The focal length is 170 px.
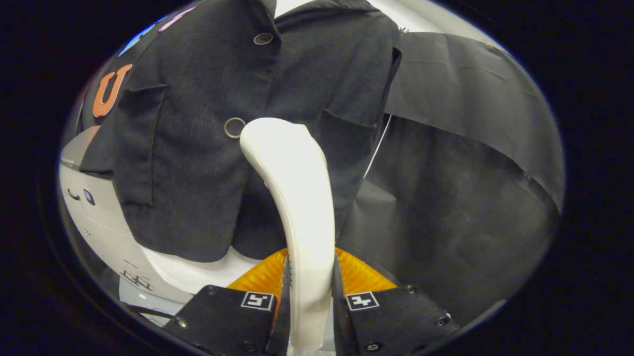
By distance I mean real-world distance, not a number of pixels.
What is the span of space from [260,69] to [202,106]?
0.071 metres

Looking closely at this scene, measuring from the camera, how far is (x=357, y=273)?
0.094 meters

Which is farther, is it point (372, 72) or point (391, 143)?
point (391, 143)

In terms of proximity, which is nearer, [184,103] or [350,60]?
[184,103]

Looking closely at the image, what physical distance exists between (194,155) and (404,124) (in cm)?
77.8

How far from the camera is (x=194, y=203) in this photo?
0.486ft

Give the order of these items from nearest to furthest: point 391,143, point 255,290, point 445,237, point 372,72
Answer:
point 255,290
point 372,72
point 445,237
point 391,143

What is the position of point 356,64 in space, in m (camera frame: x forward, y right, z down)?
(0.166, 0.051, -0.166)

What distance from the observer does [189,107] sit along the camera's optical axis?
111mm

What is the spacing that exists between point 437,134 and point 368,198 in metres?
0.498

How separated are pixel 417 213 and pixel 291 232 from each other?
649 mm

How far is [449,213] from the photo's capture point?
1.499ft

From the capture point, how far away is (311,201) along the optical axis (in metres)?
0.116

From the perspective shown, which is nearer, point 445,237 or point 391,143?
point 445,237

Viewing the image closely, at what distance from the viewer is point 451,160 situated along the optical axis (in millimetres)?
464

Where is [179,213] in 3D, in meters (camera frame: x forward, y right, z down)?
(0.141, -0.156, 0.046)

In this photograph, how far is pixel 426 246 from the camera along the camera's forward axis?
51.5 cm

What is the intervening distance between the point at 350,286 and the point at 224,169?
15.9cm

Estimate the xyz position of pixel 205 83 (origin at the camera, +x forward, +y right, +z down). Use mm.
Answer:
(109, -104, -103)

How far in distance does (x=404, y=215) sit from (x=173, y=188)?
2.469ft

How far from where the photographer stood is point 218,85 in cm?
11.7

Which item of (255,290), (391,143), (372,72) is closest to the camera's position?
(255,290)

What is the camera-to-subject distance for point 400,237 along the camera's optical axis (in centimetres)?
63.8
